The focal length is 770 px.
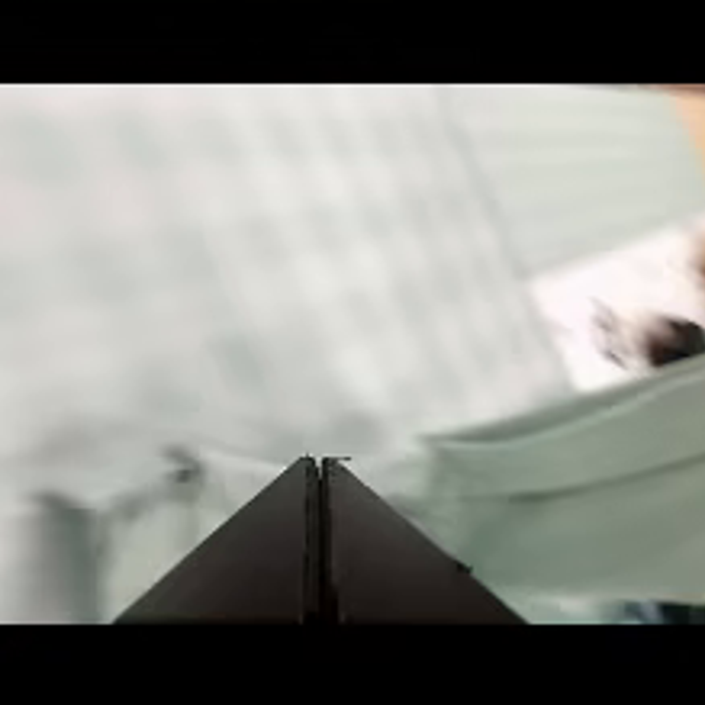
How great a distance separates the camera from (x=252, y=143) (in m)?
0.61

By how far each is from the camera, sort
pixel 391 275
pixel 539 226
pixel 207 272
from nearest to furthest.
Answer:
pixel 207 272
pixel 391 275
pixel 539 226

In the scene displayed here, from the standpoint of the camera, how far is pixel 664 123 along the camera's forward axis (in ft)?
4.88

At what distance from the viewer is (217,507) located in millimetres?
491

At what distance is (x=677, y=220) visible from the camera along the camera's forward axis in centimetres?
135.6

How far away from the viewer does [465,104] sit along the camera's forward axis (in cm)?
91.0

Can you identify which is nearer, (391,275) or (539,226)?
(391,275)

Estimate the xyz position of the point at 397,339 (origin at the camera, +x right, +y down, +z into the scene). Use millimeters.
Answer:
(40, -11, 682)

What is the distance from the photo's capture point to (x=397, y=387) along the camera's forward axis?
662mm

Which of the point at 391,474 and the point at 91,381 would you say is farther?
the point at 391,474

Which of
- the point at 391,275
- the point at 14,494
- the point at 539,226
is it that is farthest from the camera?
the point at 539,226

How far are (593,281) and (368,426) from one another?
1.740ft

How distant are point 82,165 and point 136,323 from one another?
106mm

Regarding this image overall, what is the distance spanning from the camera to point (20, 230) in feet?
1.45

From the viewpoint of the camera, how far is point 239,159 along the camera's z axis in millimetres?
597

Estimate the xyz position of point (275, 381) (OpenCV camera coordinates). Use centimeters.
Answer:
(-5.6, 2.1, 55.9)

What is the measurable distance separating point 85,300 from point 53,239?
1.59 inches

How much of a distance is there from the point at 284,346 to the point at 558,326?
444 millimetres

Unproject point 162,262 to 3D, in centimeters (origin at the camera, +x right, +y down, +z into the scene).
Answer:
(-12.7, -6.0, 51.4)

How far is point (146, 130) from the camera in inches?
20.98

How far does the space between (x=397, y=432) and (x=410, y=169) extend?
0.29 meters

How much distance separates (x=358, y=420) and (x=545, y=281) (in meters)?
0.41

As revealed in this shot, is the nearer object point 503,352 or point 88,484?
point 88,484
